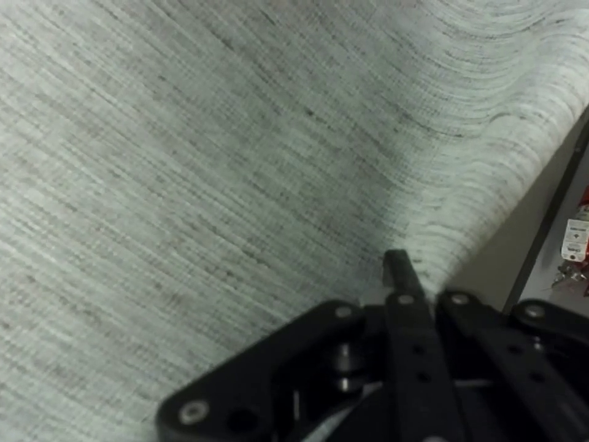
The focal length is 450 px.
Please report the distance between the lens and pixel (x=556, y=421). A rough figure will do. Don't use digits. -> Seven centimetres
Between pixel (x=406, y=320) and pixel (x=264, y=400), which is further from where the shot was taken? -> Pixel (x=406, y=320)
Pixel (x=368, y=328) and pixel (x=432, y=355): which is further from the camera? -> Pixel (x=368, y=328)
How far off is pixel (x=558, y=314) from whoever took this picture? A rough figure will do. Don't use digits. -> Eleven centimetres
what depth is pixel (x=534, y=336) at
A rough figure will do. Don't use digits. -> Eleven centimetres
